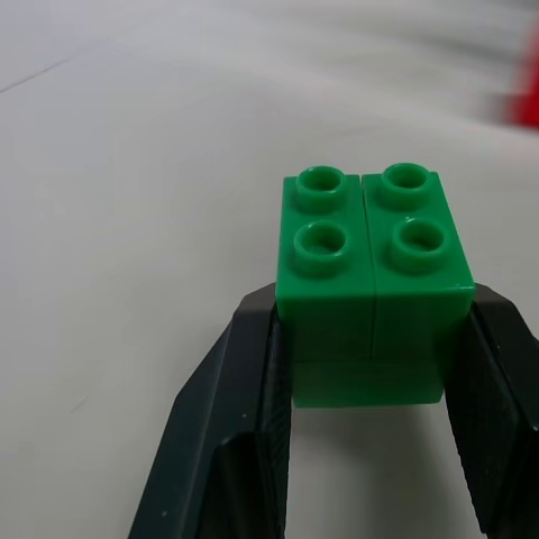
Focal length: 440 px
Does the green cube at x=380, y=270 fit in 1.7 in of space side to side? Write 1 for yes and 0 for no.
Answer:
1
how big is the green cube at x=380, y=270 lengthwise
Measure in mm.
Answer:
49 mm
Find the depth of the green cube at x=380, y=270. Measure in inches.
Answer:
3.0 in
